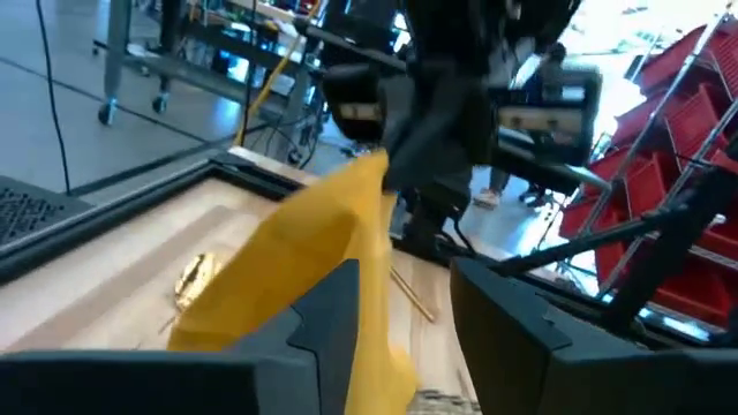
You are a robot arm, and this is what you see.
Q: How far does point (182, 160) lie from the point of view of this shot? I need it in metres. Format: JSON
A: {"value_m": 2.34}
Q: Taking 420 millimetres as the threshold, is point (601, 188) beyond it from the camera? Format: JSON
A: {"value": true}
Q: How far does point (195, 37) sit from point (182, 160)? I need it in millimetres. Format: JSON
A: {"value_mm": 1196}
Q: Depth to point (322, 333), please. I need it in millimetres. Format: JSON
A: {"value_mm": 63}
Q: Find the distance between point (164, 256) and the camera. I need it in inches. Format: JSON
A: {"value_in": 16}
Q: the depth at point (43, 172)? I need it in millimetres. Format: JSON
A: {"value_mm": 1712}
